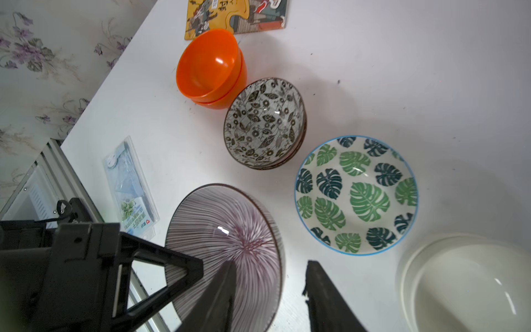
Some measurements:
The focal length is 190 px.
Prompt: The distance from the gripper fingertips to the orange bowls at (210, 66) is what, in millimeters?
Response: Approximately 332 millimeters

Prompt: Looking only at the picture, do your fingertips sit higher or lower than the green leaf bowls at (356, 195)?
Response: Lower

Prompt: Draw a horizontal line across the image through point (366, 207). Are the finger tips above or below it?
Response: Below

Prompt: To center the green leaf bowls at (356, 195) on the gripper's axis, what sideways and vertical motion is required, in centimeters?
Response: Right: 11.4 centimeters; down: 5.3 centimeters

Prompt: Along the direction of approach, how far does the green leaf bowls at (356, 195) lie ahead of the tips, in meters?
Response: Approximately 0.138 meters

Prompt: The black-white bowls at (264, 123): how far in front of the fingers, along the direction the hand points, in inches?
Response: Approximately 8.9 inches

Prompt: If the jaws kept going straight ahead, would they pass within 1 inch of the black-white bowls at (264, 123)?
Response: Yes

